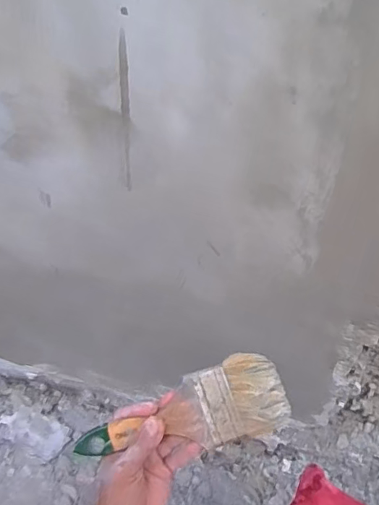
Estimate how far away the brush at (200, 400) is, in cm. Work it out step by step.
Edge pixels: (72, 449), (287, 397)
Actual span parallel to the image plane ~ 21.4 cm
Span in pixels = sqrt((287 - 72)**2 + (449 - 397)**2) = 221 px
Focal length ~ 500 px
Distance from the camera = focal length * actual span / span in pixels = 500 * 21.4 / 221 = 48.4 cm
